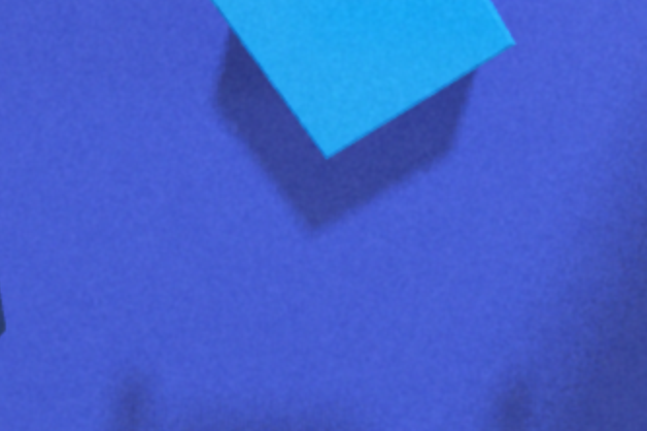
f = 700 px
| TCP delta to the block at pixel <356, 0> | 0.7 cm to the left / 3.3 cm up / 6.2 cm forward |
